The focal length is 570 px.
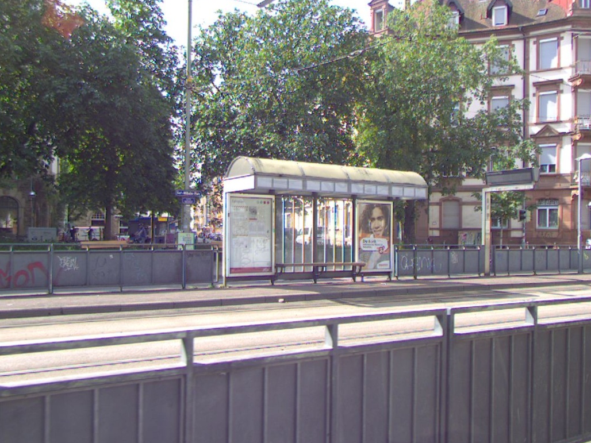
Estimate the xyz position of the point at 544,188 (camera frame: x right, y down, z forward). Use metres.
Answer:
(17.48, -2.22, 41.70)

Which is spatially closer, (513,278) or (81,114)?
(513,278)

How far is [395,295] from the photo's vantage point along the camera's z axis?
41.9 feet

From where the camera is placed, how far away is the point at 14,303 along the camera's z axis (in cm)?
892

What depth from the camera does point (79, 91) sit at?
20150 millimetres

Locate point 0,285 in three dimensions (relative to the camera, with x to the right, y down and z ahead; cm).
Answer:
(-558, 117, 1027)

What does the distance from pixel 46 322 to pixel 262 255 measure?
6202 millimetres

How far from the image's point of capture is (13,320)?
8304mm

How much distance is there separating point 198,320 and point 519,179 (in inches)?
487

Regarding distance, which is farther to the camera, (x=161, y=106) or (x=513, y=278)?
(x=161, y=106)

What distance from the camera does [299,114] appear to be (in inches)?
949

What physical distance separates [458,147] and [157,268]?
61.0 ft

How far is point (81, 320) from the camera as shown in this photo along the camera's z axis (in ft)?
28.0

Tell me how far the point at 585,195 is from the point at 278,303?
37.2 m

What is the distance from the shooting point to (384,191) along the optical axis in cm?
1424

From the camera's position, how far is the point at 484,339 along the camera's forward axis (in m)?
7.78

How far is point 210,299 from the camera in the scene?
35.3 ft

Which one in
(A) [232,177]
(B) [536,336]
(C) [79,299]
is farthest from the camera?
(A) [232,177]

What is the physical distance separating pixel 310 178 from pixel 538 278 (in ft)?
26.9

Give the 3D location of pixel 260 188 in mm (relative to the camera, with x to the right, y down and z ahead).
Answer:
(-859, -762, 13669)

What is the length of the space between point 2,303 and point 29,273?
1828 millimetres

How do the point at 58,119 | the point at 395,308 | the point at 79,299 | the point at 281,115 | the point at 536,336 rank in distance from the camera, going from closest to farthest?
the point at 536,336 → the point at 79,299 → the point at 395,308 → the point at 58,119 → the point at 281,115

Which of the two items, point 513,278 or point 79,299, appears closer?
point 79,299
